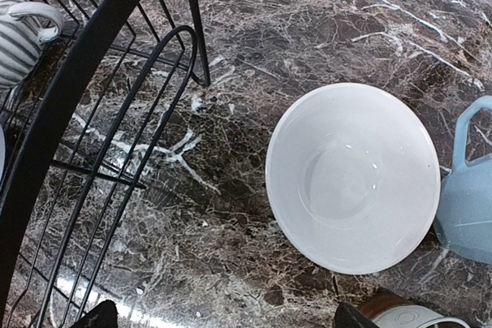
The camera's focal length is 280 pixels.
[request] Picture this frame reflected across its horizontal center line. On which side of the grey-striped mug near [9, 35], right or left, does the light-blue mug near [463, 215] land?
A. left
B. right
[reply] B
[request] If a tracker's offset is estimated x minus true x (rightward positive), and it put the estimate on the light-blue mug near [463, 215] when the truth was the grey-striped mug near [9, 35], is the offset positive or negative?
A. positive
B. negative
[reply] A
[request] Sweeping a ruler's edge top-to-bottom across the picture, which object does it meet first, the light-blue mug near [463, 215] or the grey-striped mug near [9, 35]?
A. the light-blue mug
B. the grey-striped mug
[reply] B
